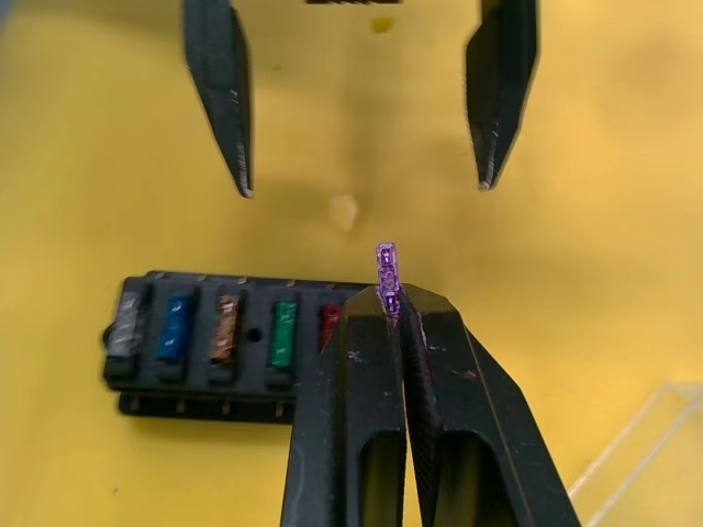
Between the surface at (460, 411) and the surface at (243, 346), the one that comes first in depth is the surface at (460, 411).
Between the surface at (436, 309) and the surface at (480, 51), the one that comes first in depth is the surface at (436, 309).
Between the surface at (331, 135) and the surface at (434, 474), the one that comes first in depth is the surface at (434, 474).
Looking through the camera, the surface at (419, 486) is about 7 centimetres away.
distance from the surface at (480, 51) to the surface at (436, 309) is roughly 9 centimetres
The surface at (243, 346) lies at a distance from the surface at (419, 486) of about 7 centimetres.
